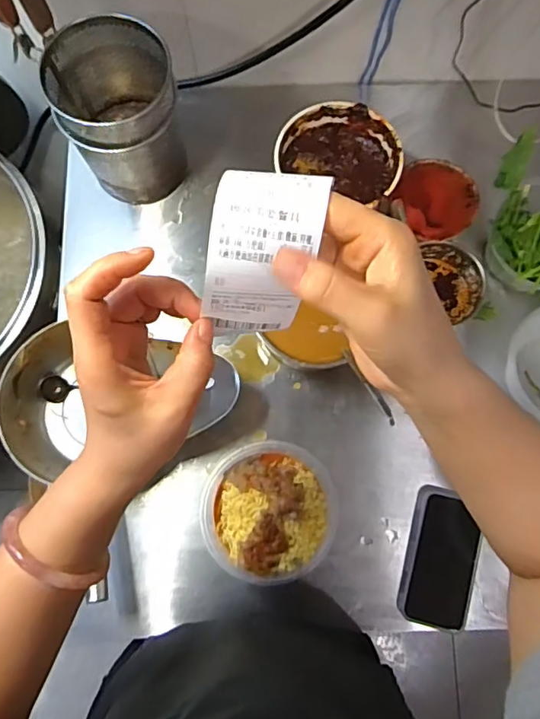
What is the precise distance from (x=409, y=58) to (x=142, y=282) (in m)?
0.73

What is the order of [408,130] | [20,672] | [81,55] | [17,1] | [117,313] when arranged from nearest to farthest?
[117,313]
[20,672]
[17,1]
[81,55]
[408,130]

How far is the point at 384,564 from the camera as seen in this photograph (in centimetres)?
69.5

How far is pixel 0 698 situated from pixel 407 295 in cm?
34.4

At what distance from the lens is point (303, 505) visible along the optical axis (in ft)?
2.08

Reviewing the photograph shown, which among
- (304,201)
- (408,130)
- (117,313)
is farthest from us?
(408,130)

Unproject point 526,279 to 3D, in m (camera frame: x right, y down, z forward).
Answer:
(0.337, -0.105, 0.702)

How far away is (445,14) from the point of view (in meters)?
0.74

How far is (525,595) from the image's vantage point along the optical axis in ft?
1.25

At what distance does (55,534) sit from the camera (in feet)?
1.06

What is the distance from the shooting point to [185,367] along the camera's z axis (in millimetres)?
299

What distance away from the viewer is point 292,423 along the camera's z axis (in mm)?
763

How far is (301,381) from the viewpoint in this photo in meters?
0.77

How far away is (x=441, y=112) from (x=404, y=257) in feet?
2.50

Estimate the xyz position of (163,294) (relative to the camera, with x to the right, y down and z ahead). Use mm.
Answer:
(-61, -37, 305)

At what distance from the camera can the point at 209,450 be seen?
0.75m

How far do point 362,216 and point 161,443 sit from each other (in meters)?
0.17

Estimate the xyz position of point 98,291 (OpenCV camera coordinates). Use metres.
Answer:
(-0.088, -0.035, 0.276)

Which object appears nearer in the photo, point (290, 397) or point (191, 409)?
point (191, 409)

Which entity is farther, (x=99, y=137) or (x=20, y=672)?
(x=99, y=137)

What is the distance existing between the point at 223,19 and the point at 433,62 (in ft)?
1.11

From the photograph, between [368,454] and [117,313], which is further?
[368,454]

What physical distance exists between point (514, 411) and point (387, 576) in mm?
438
